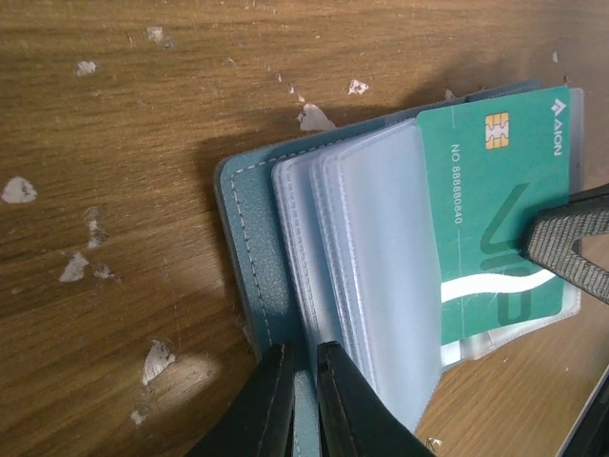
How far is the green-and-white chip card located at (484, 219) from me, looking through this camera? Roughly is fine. About 5 inches from the camera.
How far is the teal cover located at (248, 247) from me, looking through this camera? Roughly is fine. About 3 inches from the camera.
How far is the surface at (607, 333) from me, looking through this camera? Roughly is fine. About 13 inches from the camera.
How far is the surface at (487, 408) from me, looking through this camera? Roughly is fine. About 7 inches from the camera.
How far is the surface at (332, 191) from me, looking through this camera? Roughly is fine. About 3 inches from the camera.
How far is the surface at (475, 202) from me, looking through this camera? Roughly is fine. About 5 inches from the camera.
